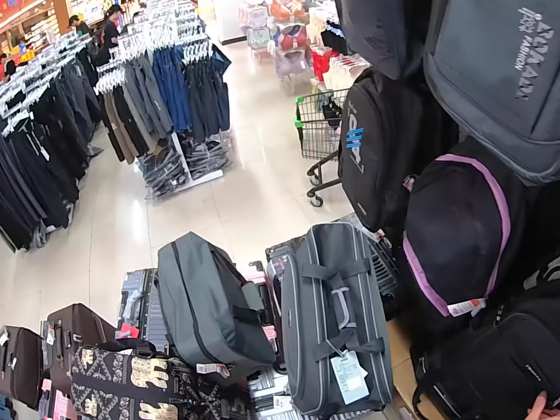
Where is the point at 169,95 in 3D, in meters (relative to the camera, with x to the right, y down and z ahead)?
(-0.737, -0.722, 1.813)

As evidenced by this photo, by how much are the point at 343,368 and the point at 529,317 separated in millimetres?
427

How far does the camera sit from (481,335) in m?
0.509

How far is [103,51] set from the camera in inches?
120.50

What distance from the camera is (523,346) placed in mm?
373

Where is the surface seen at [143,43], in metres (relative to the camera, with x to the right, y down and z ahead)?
(-0.942, -1.052, 1.662)

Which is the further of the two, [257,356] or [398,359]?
[398,359]

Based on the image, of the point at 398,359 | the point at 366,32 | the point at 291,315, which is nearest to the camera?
the point at 366,32

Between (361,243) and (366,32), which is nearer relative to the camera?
(366,32)

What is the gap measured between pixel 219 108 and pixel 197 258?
1.418 metres

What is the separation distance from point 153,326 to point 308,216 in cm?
148.0

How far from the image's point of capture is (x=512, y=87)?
28.1cm

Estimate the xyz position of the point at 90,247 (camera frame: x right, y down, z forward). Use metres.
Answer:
(-1.589, 0.319, 2.197)

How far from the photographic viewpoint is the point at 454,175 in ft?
1.907

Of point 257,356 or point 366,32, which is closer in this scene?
point 366,32

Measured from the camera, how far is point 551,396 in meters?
0.304

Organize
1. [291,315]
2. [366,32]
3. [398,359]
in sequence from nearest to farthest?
1. [366,32]
2. [291,315]
3. [398,359]

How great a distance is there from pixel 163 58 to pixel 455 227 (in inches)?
73.67

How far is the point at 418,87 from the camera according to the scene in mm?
618

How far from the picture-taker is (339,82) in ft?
6.946

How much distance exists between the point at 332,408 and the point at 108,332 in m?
1.114

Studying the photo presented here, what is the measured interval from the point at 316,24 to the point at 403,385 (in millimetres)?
2446

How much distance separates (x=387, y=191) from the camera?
2.490 feet
